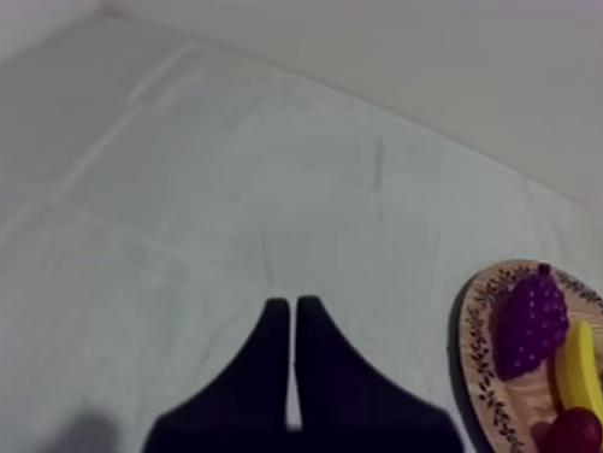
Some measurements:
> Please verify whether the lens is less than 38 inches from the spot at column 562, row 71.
yes
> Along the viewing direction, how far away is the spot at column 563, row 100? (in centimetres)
58.4
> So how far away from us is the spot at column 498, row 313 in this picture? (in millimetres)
390
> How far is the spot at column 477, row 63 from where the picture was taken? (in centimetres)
58.8
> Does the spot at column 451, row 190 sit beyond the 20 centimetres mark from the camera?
yes
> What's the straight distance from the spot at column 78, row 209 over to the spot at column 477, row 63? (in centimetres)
53.2
